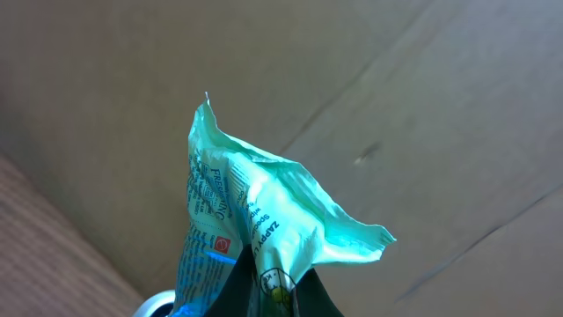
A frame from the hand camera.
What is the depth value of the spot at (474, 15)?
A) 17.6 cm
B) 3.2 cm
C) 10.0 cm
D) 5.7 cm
A
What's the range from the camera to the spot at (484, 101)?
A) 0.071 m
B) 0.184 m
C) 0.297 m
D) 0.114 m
B
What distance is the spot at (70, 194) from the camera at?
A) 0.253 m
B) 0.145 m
A
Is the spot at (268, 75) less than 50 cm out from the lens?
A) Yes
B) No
A
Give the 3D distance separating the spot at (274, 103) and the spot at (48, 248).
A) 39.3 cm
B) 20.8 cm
B
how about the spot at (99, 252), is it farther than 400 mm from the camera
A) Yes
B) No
B
